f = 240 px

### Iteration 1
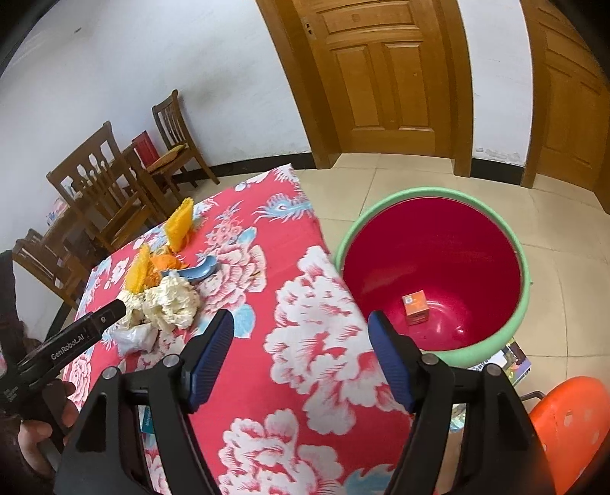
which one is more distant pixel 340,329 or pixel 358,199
pixel 358,199
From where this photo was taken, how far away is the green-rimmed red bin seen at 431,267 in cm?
37.9 cm
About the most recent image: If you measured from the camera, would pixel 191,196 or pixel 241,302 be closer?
pixel 241,302

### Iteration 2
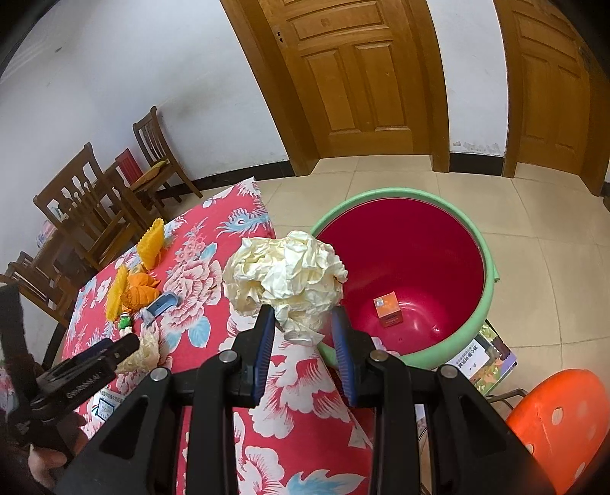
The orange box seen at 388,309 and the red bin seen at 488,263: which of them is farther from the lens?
the orange box

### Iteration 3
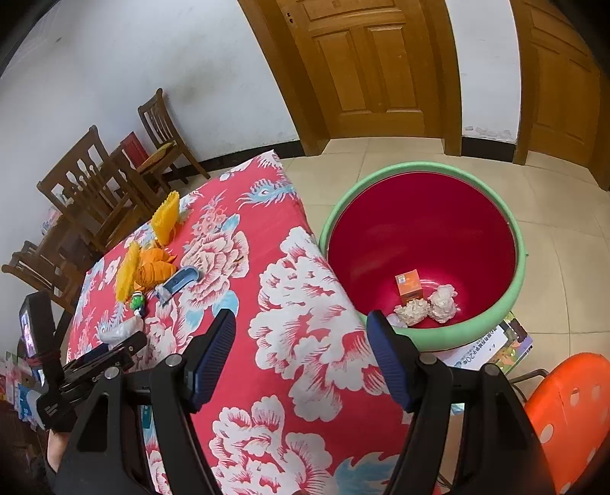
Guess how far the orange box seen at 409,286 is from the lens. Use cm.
40.2 cm
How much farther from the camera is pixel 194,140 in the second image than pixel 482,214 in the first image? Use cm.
130.9 cm
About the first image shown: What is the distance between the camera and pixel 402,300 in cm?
42.7 cm

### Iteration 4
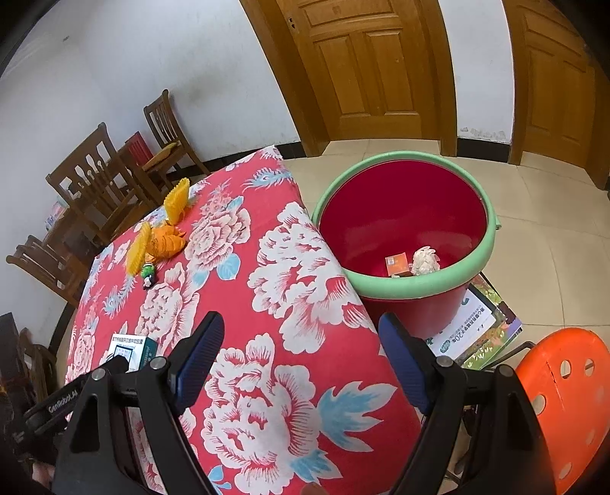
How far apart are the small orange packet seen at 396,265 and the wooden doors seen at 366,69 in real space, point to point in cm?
129.3 cm
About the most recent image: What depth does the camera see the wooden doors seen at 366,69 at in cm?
105.0 cm
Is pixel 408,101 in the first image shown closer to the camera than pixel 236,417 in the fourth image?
nope

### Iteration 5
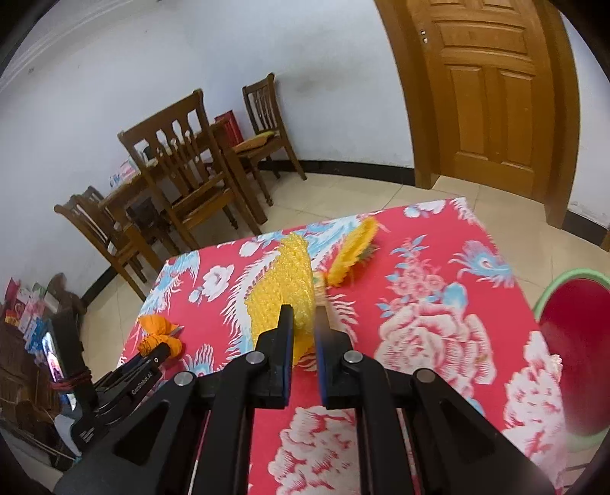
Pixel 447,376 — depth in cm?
15.3 cm

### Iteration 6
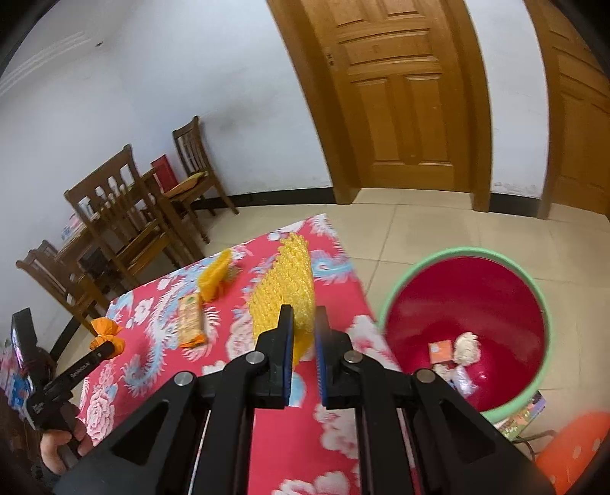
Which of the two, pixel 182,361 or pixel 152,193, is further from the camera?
pixel 152,193
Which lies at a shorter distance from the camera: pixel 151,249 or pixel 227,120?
pixel 151,249
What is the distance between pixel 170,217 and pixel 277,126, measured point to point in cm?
90.1 cm
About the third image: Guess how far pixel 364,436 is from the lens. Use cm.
11.6 cm
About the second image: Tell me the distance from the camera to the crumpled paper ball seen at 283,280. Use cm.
10.6 cm
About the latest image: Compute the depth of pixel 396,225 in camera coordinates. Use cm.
122.2 cm
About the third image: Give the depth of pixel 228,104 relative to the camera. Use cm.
131.8 cm
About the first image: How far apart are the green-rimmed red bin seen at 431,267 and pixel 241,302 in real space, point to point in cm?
33.0 cm
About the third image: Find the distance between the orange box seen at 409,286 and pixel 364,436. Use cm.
33.2 cm
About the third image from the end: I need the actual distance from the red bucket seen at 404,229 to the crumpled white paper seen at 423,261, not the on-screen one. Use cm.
7.7 cm
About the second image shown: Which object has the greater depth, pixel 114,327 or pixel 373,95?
pixel 373,95
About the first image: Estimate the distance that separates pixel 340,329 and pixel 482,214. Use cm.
25.1 cm
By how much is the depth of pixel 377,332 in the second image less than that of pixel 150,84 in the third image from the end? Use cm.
86.1 cm
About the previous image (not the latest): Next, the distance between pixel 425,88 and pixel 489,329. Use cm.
135.9 cm
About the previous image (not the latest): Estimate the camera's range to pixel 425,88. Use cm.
93.9 cm
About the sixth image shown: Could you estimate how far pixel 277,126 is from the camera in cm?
136.4 cm
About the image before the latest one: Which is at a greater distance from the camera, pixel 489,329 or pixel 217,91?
pixel 217,91
